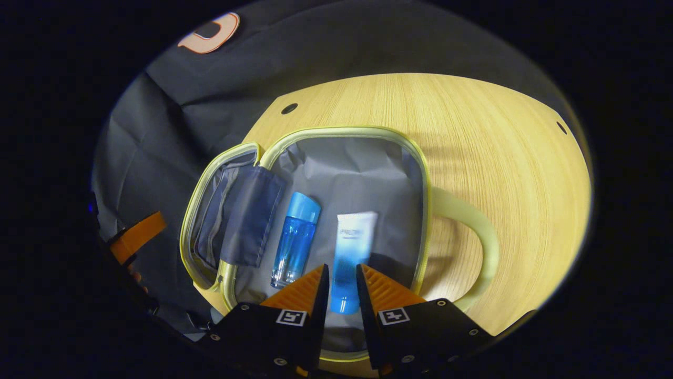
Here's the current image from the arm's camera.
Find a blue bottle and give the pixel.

(294, 239)

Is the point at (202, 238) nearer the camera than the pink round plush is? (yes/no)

not in the image

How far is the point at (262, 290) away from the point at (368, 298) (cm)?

18.4

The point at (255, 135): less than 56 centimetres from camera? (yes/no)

yes

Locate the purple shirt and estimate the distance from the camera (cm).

not found

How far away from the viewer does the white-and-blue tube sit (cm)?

17.3

